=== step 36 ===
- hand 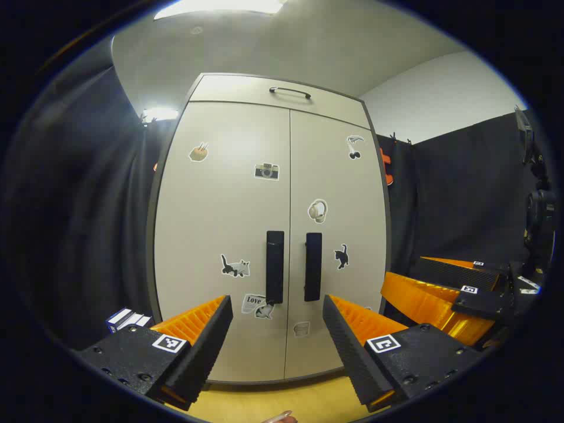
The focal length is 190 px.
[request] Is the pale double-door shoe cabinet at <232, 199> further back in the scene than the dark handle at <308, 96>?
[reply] no
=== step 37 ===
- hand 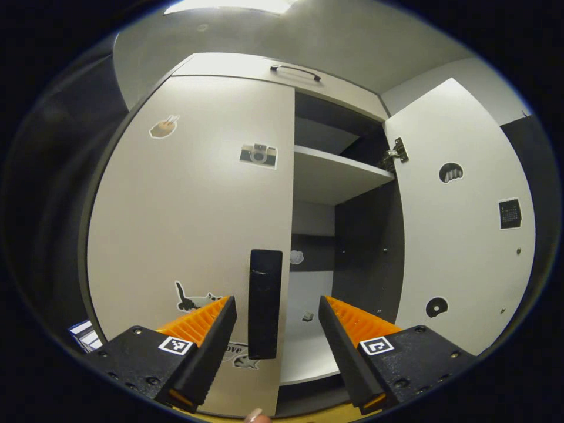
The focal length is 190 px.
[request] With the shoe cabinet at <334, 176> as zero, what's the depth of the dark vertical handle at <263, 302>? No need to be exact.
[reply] -23 cm
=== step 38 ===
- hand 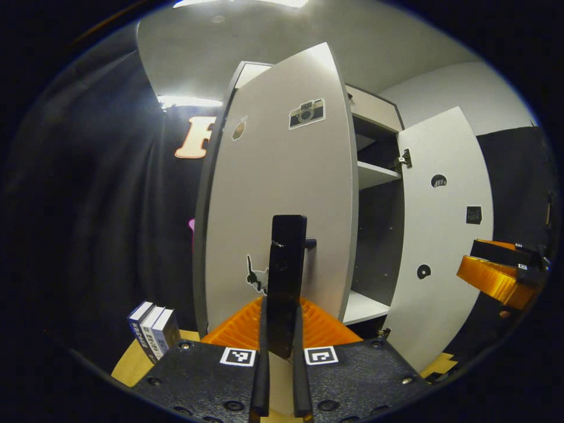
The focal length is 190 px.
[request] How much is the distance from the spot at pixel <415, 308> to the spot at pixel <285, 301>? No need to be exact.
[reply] 45 cm
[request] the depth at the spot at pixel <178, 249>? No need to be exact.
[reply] 76 cm
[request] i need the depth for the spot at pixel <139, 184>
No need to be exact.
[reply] 69 cm
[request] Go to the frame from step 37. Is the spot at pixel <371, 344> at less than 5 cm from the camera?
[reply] no
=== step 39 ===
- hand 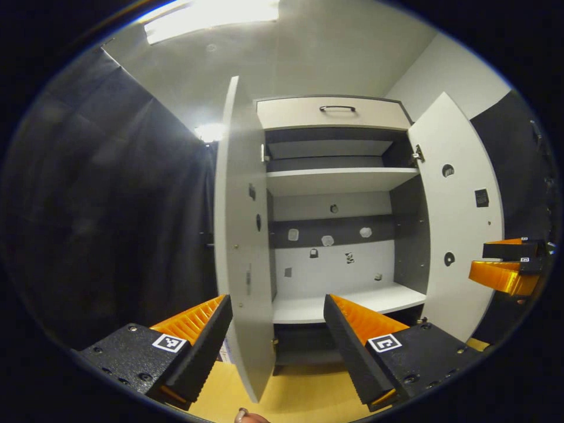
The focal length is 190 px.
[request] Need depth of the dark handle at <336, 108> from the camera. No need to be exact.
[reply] 49 cm
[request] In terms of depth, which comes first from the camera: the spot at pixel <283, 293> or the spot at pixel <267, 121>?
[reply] the spot at pixel <267, 121>
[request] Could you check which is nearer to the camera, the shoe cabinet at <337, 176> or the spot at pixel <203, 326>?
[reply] the spot at pixel <203, 326>
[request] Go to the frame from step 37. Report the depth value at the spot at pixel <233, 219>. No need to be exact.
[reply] 20 cm
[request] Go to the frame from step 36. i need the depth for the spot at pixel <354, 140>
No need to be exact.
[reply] 43 cm
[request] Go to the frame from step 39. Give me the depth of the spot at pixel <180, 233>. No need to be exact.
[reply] 81 cm
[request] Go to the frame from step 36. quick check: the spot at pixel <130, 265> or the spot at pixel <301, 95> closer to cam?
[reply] the spot at pixel <301, 95>
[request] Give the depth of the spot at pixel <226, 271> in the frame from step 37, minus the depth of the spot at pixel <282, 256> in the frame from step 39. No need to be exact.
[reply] -57 cm
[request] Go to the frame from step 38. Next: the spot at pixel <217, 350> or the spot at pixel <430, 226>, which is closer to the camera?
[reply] the spot at pixel <217, 350>
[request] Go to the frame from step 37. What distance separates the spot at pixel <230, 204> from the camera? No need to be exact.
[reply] 20 cm
